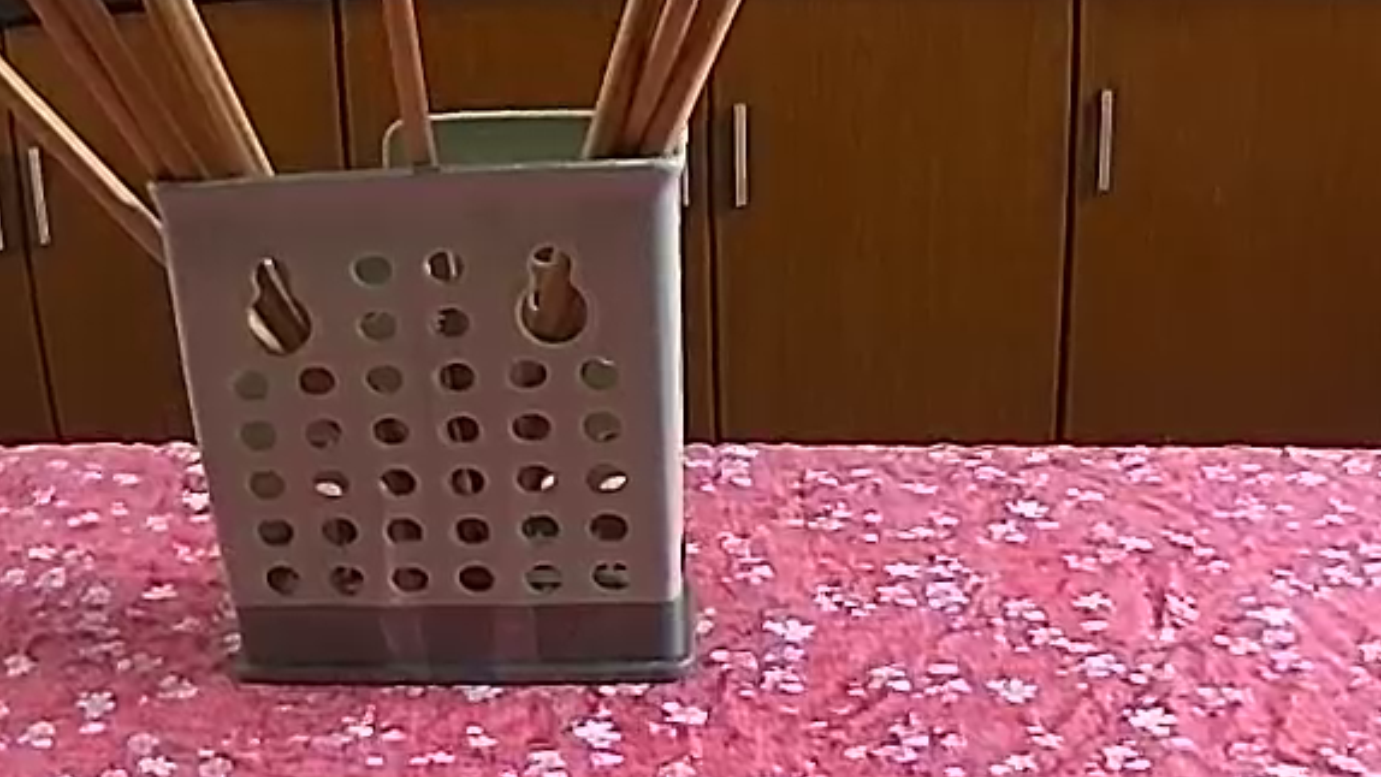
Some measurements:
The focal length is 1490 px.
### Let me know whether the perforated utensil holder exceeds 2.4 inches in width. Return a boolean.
True

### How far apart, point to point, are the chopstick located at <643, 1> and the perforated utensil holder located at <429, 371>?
They're about 4.2 inches apart.

